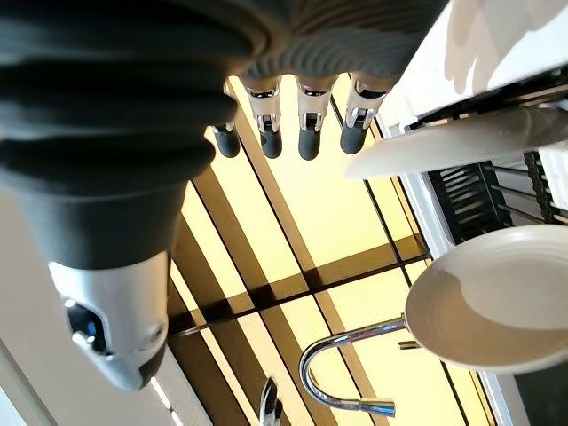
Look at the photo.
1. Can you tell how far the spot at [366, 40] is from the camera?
7.9 centimetres
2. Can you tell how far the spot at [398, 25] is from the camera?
7.3 centimetres
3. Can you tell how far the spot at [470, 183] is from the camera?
50.7 centimetres
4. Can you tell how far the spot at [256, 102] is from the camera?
14.3 centimetres
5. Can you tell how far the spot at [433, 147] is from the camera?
18.3 centimetres
